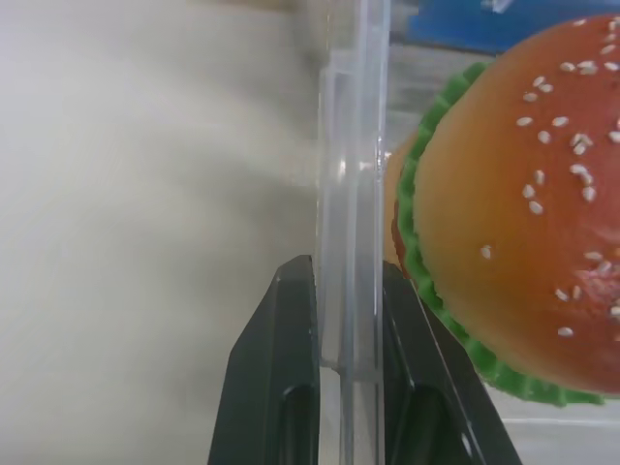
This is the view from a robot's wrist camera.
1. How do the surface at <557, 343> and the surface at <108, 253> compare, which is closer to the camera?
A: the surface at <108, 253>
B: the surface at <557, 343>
B: the surface at <557, 343>
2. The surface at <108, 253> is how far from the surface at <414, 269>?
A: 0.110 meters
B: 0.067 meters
A: 0.110 meters
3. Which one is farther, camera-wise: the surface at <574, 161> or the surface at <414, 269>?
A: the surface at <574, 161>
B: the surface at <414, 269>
B: the surface at <414, 269>
